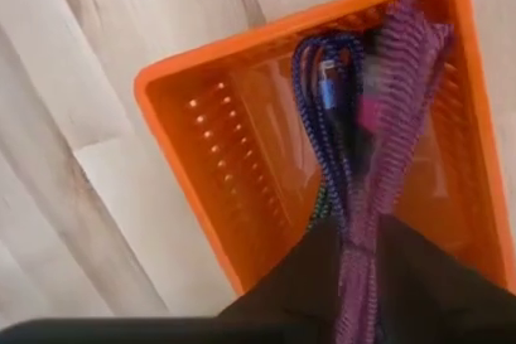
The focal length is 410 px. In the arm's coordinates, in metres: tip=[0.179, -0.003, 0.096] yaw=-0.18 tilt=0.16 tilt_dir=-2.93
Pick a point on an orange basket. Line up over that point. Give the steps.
Orange basket: pixel (215, 91)
Spot straight below the gripper: (365, 177)
Offset right in the picture ≈ -0.070 m
Offset up in the picture ≈ 0.016 m
Picture right, in the arm's axes = (cos(yaw), sin(yaw)) = (cos(-0.18), sin(-0.18)) = (0.984, -0.179)
Picture up, in the arm's axes = (-sin(yaw), cos(yaw)) = (0.179, 0.984)
Move = offset right × picture right + offset up × picture up = -0.070 × (0.984, -0.179) + 0.016 × (0.179, 0.984) = (-0.066, 0.028) m
New position = tip + move = (0.179, -0.003) + (-0.066, 0.028) = (0.113, 0.025) m
Distance to move = √((-0.066)² + 0.028²) = 0.072 m
Lined up before moving (within 0.02 m)? 0.072 ≥ 0.02, so no
